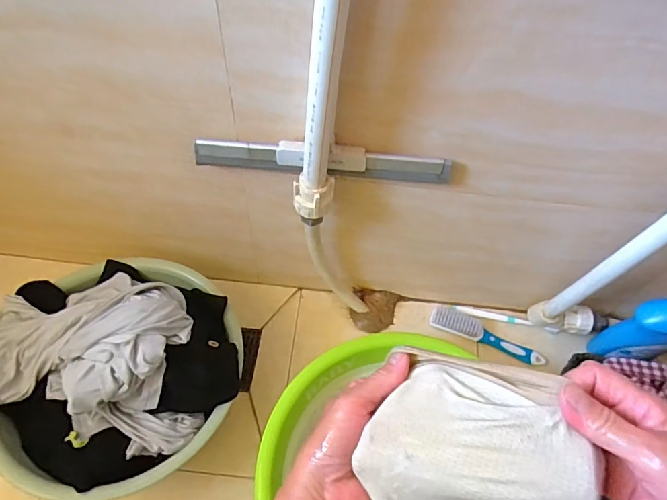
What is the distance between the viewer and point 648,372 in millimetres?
651

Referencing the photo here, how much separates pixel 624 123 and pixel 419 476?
1.310 ft

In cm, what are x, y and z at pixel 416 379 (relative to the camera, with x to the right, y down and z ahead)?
(6.0, 9.4, 32.6)

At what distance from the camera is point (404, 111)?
17.93 inches

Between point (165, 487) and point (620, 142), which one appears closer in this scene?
point (620, 142)

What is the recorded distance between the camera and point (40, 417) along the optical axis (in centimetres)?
53.2

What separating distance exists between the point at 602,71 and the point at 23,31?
55.0 cm

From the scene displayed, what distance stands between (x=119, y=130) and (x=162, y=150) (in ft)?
0.168

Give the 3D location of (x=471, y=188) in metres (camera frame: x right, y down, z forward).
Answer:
(0.166, -0.074, 0.544)

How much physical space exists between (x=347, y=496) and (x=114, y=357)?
316mm

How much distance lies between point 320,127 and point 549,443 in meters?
0.310

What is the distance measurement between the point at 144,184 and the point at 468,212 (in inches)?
16.82

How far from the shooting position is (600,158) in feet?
1.636

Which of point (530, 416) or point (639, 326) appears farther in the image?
point (639, 326)

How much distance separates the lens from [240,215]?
0.627 meters

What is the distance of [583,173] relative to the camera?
519 millimetres

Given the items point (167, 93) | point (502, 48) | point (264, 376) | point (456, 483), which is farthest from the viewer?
point (264, 376)

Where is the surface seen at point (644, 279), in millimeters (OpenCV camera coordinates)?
(471, 45, 682)

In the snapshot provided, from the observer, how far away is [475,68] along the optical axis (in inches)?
16.25

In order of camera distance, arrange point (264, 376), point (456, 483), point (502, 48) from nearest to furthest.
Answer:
point (456, 483), point (502, 48), point (264, 376)

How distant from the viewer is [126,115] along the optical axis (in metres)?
0.506

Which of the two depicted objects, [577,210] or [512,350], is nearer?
[577,210]

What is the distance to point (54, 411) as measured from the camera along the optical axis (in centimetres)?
53.1
